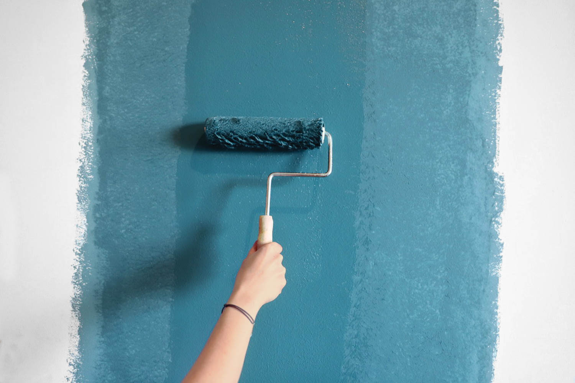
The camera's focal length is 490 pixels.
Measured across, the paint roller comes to 198 millimetres.
